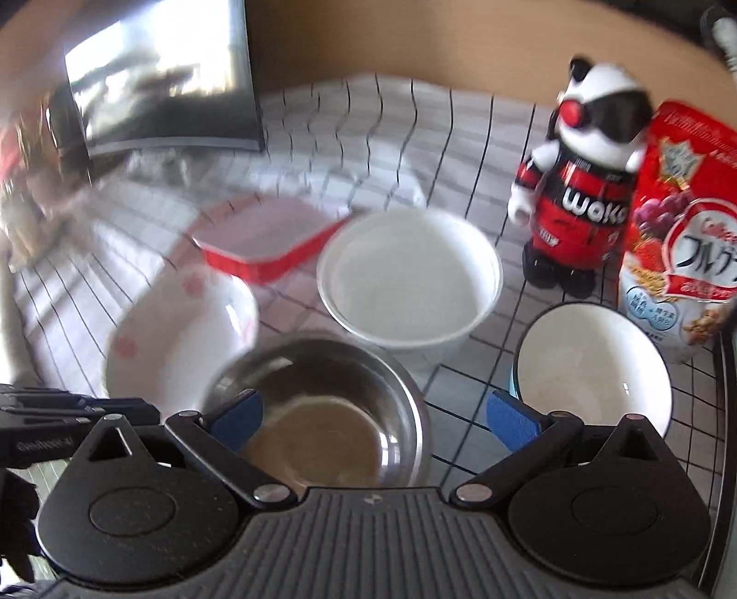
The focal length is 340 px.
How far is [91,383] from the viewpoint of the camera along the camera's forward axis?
32.4 cm

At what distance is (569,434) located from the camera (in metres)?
0.07

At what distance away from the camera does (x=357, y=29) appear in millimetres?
322

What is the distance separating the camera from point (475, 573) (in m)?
0.04

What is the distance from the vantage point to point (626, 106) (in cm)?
16.5

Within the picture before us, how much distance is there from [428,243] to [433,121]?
19.2 centimetres

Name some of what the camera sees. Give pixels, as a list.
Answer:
- steel bowl (318,409)

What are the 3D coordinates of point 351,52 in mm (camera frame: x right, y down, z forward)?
(-26, -332, 349)

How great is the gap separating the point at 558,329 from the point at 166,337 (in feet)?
1.30

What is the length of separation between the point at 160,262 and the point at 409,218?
1.059 ft

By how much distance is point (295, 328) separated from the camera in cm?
34.7

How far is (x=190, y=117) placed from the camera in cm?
40.8

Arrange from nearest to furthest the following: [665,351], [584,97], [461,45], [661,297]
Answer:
[584,97], [661,297], [665,351], [461,45]

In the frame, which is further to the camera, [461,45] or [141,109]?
[141,109]

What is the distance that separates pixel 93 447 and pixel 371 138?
43.2cm

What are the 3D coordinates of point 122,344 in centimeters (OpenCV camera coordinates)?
(-28.4, 3.9, 31.3)

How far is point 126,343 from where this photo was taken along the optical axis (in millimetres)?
318

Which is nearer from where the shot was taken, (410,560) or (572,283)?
(410,560)
